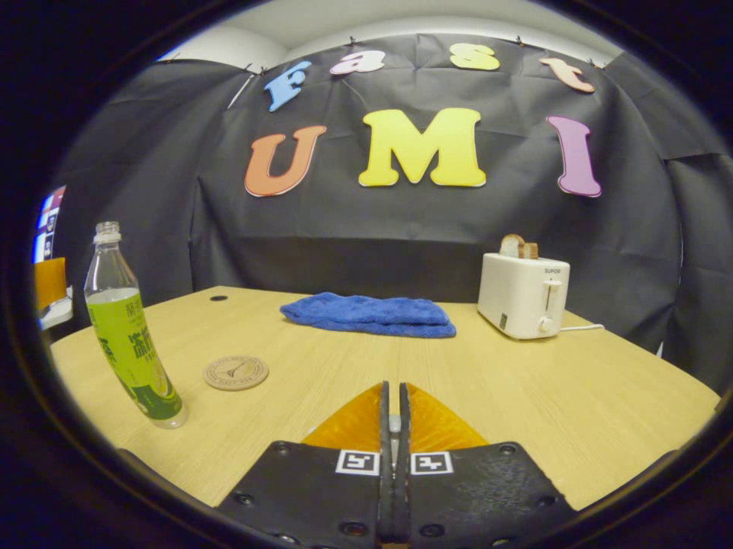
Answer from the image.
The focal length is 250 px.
**Question:** Who's closer to the camera, the folded blue towel near <369, 314> or the wooden table near <556, 396>? Return JSON.
**Answer:** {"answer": "wooden table"}

**Question:** How far away does the round coaster near <236, 374> sit from the point where this was shot? (Unit: centimetres) Return JSON.
**Answer:** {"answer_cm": 25.7}

**Question:** From the folded blue towel near <369, 314>, how far is the white toaster near <524, 296>? (Unit: centimetres) Return JSON.
**Answer:** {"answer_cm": 29.9}

**Question:** Which of pixel <265, 169> or pixel <340, 417> is the shorter distance from the camera? Return JSON.
**Answer:** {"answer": "pixel <340, 417>"}

**Question:** Is it pixel <355, 258> or the white toaster near <524, 296> that's farther from the camera? Return JSON.
**Answer:** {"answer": "pixel <355, 258>"}

